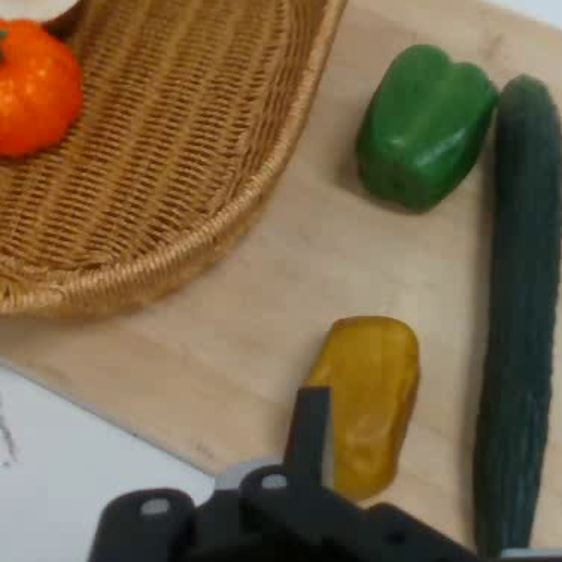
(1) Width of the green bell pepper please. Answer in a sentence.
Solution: The green bell pepper is approximately 6.7 centimeters in width.
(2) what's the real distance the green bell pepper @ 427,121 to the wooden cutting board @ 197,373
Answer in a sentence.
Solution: The segment joining the green bell pepper @ 427,121 and the wooden cutting board @ 197,373 has a length of 18.3 centimeters.
